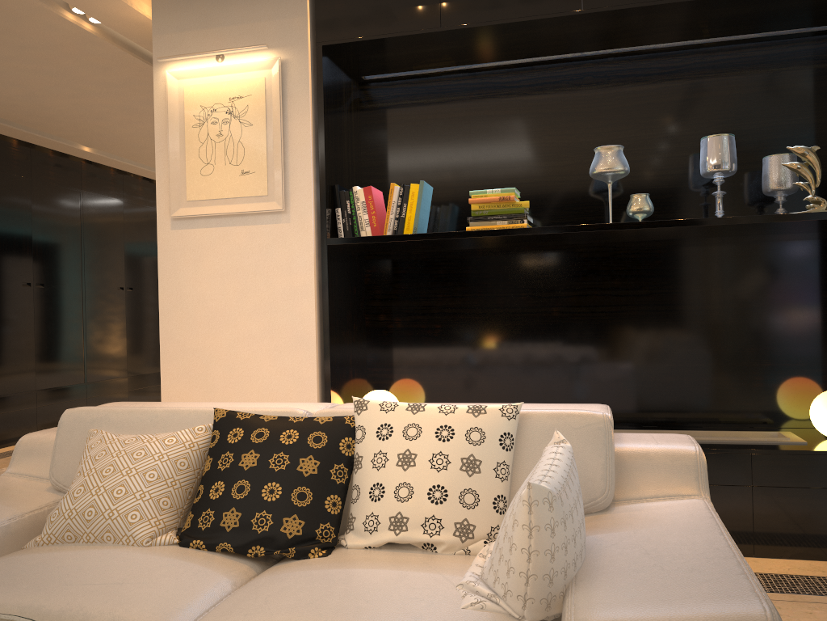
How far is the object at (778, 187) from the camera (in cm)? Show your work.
Edges: (777, 153), (781, 214)
Actual size ≈ 27.4 cm
Size in pixels = sqrt((781 - 777)^2 + (214 - 153)^2) = 61 px
Focal length ≈ 720 px
Distance from the camera = focal length * actual size / size in pixels = 720 * 27.4 / 61 = 323.4 cm
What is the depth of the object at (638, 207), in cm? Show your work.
Edges: (640, 193), (640, 221)
Actual size ≈ 12.9 cm
Size in pixels = 221 - 193 = 28 px
Distance from the camera = focal length * actual size / size in pixels = 720 * 12.9 / 28 = 331.7 cm
